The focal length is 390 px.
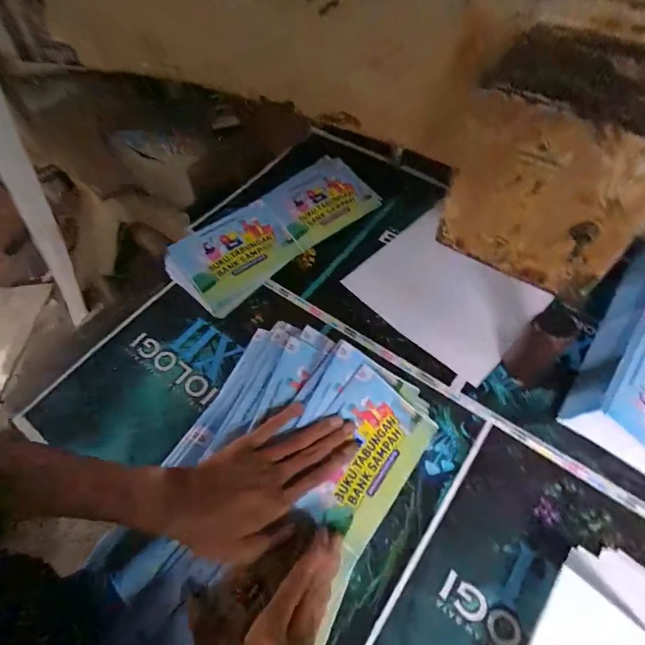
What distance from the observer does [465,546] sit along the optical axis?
37.1 cm

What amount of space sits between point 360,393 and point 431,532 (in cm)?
14.7

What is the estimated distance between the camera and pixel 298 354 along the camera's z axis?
434 mm

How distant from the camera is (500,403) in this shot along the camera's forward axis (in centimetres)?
44.6

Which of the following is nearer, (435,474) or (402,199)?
(435,474)

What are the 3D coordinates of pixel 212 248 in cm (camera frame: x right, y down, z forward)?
(-15.1, -10.1, 54.1)

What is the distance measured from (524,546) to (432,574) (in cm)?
9.1

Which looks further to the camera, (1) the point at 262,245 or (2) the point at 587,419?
(1) the point at 262,245

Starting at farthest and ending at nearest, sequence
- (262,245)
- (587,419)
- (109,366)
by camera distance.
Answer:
1. (262,245)
2. (109,366)
3. (587,419)

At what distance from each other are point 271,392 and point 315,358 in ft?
0.200

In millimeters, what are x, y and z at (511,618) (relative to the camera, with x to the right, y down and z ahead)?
(162, 254, 338)

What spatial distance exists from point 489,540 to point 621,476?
0.497 feet

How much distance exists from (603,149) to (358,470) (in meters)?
0.330

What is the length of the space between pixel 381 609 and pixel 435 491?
11.4cm

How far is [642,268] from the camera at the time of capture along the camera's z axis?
0.511 metres

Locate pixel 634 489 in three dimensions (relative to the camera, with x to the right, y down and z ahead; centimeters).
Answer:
(30.7, 16.4, 38.8)

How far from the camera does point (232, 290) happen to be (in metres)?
0.533

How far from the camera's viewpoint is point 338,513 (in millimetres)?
380

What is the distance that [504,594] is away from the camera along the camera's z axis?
349mm

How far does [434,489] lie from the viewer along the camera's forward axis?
0.397 m

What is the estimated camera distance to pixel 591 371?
431 millimetres

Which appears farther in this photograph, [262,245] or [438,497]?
[262,245]

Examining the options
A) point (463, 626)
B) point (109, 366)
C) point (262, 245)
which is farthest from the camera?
point (262, 245)
